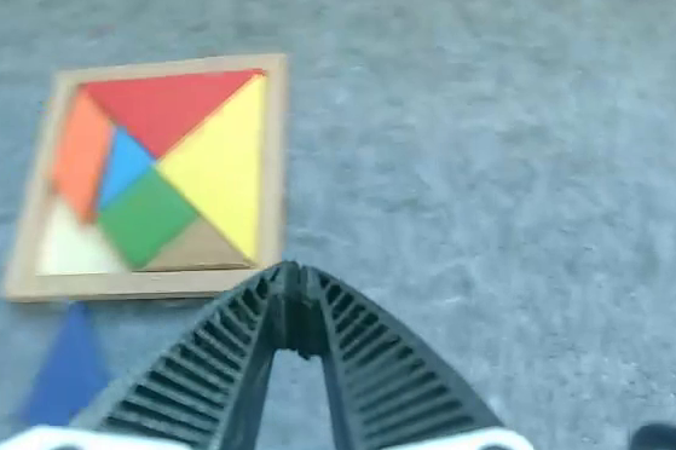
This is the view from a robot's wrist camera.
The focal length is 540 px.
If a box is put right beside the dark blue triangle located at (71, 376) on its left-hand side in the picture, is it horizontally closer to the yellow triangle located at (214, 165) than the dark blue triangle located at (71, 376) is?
No.
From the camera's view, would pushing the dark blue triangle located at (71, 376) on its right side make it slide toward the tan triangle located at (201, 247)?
No.
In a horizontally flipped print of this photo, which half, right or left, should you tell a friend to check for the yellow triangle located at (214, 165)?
Right.
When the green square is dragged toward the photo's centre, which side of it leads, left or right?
Right.
